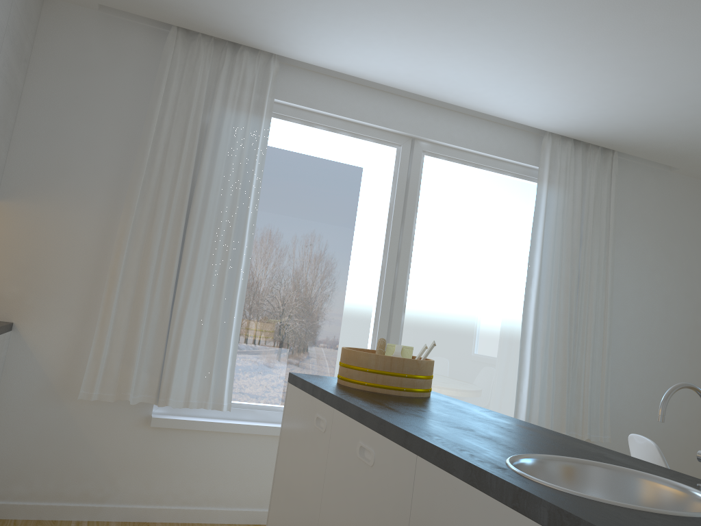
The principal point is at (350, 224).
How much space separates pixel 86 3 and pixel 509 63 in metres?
2.35

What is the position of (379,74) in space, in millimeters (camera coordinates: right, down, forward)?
(179, -924, 3725)

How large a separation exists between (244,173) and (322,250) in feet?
2.27

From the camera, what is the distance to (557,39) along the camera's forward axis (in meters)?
3.01

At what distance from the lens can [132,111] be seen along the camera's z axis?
11.2ft

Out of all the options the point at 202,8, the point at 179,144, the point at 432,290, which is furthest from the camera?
the point at 432,290

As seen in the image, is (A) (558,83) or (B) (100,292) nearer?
(B) (100,292)

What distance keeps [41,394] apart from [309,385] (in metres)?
1.69

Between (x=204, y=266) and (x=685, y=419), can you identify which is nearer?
(x=204, y=266)

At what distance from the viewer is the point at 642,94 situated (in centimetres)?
349

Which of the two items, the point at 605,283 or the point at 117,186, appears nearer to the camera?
the point at 117,186

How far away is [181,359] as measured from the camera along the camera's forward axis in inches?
128

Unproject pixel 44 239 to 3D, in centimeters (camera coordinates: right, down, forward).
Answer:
(-161, 8, 319)

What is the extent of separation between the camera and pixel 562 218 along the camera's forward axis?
4284 mm

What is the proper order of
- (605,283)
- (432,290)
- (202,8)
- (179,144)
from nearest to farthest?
(202,8), (179,144), (432,290), (605,283)

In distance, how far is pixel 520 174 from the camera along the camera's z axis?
4.37m

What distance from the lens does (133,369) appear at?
3.16m

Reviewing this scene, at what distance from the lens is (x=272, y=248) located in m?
3.71

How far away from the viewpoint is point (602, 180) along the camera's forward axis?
4.50 meters

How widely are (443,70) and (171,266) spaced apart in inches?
75.2

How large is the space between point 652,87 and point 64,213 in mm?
3292

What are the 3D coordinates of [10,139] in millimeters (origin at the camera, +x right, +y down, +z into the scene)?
(-1783, -448, 3179)

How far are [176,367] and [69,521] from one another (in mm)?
917
